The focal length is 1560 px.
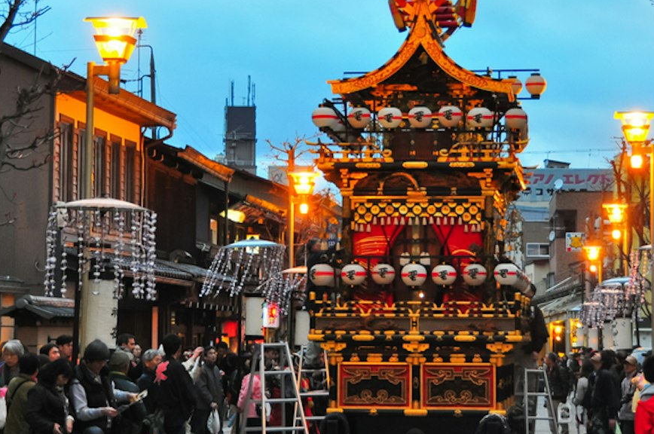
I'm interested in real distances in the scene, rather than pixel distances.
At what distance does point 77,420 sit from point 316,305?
6.71 metres

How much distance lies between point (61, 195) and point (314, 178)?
28.3 feet

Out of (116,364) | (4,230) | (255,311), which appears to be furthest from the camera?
(4,230)

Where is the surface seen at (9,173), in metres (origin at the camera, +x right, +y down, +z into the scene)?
(-7.63, -1.04, 37.48)

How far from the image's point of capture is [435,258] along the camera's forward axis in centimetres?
2330

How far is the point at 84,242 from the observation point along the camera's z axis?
21167 mm

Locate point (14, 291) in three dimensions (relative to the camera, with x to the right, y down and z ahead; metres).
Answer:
(-7.38, 1.75, 36.94)

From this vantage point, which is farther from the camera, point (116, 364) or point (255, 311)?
point (255, 311)

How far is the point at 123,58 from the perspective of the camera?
21.2m

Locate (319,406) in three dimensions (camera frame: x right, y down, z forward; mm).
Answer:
(-129, 3434, 28344)

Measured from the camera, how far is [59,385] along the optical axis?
15896mm

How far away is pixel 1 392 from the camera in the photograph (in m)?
17.5

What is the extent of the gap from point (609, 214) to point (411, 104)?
28413 mm

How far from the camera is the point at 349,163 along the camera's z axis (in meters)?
23.2

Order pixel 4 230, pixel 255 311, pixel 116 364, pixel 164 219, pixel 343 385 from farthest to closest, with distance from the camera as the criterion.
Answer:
pixel 164 219, pixel 4 230, pixel 255 311, pixel 343 385, pixel 116 364

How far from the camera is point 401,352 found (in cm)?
2217

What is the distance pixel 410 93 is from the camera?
935 inches

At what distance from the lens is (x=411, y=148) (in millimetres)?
23545

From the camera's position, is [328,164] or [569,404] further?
[569,404]

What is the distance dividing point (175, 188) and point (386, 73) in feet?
96.7

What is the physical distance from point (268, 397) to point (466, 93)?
6511 mm

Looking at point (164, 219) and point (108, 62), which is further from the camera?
point (164, 219)

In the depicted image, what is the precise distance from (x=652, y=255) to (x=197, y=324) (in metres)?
25.5
